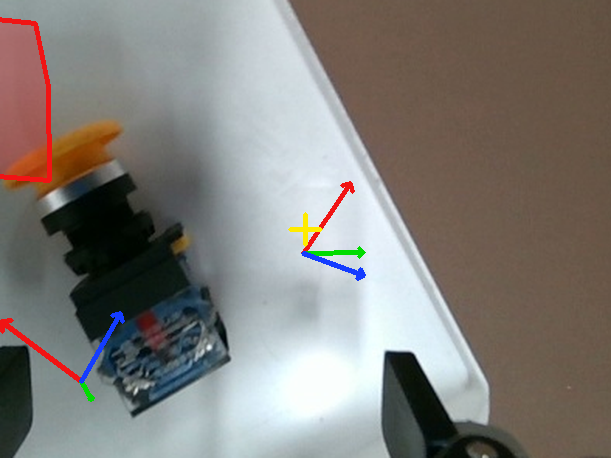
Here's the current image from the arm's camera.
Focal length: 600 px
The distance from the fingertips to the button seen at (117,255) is 4 centimeters.
